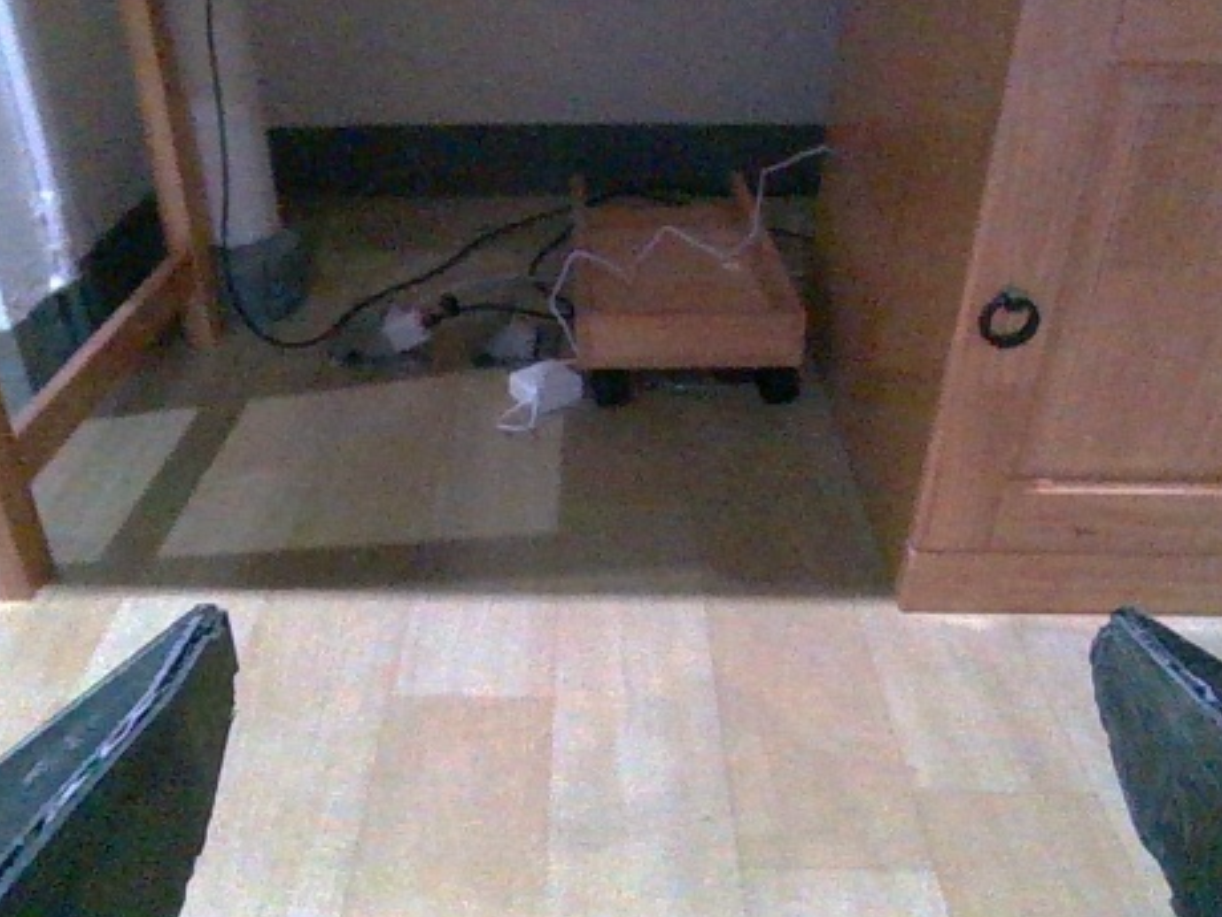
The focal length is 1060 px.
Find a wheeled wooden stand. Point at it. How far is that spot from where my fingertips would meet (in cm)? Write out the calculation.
Where the fingertips would meet: at (652, 649), depth ≈ 10.0 cm
Wheeled wooden stand: at (755, 317), depth ≈ 117.3 cm
Forward = object depth - fingertip depth = 117.3 - 10.0 = 107.3 cm
Right of the fingertips ≈ 19.8 cm
Down from the fingertips ≈ -12.6 cm
Straight-line distance = √(forward² + right² + down²) = √(107.3² + 19.8² + (-12.6)²) = 109.8 cm
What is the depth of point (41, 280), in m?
1.127
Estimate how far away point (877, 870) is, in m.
0.683
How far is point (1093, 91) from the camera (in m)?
0.685
